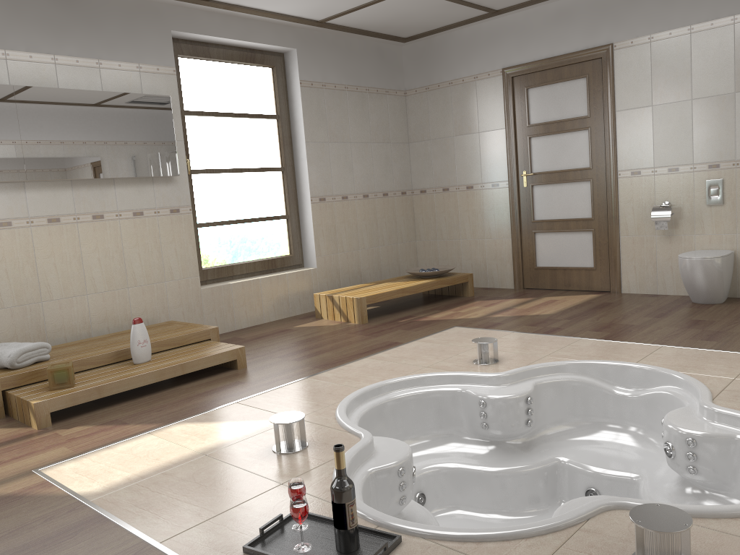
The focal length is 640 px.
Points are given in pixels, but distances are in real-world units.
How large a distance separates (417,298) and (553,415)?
290 centimetres

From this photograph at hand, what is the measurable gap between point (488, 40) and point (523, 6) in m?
0.56

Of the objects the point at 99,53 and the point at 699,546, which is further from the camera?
the point at 99,53

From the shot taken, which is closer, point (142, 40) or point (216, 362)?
point (216, 362)

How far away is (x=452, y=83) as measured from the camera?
21.4 feet

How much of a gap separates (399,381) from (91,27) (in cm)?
328

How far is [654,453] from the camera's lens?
3.22 meters

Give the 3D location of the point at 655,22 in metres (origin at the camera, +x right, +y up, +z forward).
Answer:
(2.29, 2.05, 5.15)

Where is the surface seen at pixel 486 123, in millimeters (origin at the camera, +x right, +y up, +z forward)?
(1152, 1523, 6327)

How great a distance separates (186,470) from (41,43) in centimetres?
322

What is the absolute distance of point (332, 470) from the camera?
243cm

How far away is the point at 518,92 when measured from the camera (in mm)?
6062

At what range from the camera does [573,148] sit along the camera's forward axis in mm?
5795

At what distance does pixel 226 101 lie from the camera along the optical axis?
552 cm

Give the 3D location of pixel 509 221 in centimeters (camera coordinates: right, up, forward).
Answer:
(137, 55, 631)

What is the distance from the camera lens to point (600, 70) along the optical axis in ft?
18.1

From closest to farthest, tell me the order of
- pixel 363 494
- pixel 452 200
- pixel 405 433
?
pixel 363 494 → pixel 405 433 → pixel 452 200

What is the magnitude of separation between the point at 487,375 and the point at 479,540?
164 centimetres

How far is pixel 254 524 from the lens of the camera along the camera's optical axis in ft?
6.76

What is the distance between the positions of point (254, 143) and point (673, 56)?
355 cm

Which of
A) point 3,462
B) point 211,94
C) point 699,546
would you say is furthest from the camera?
point 211,94

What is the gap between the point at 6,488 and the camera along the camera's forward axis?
8.22 feet

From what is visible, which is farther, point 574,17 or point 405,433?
point 574,17
